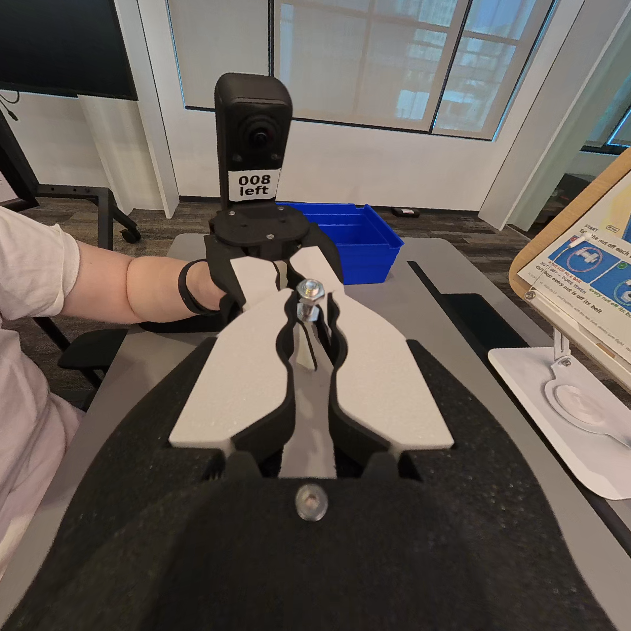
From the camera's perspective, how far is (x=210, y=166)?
2497mm

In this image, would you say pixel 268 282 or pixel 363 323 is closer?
pixel 363 323

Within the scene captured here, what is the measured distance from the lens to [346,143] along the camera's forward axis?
2569 millimetres

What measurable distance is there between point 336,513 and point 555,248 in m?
0.470

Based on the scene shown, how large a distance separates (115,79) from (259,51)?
5.024 feet

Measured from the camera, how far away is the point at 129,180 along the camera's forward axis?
2272mm

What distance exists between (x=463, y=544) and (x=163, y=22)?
3.009 meters

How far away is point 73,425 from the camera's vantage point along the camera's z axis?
35.7cm

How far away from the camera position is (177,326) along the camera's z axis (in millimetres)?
440

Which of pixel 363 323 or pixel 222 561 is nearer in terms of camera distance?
pixel 222 561

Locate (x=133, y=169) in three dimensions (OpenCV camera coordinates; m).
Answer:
(-1.524, -1.226, 2.233)

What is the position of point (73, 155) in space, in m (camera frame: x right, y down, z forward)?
(-2.012, -1.341, 2.214)

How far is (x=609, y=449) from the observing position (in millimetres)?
361

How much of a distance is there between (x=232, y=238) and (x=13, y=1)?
1.630 meters

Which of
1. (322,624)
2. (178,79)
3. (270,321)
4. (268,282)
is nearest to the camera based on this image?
(322,624)

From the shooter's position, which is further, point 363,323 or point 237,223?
point 237,223

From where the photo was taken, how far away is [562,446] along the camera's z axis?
357 mm

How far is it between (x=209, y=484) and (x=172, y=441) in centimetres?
1.7

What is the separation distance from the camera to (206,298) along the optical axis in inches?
12.71

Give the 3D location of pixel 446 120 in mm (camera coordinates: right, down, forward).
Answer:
(1277, -1928, 2653)

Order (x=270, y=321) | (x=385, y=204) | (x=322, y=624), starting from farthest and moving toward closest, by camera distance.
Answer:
(x=385, y=204) → (x=270, y=321) → (x=322, y=624)

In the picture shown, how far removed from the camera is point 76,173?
2302mm

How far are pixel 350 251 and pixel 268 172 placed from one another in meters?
0.335
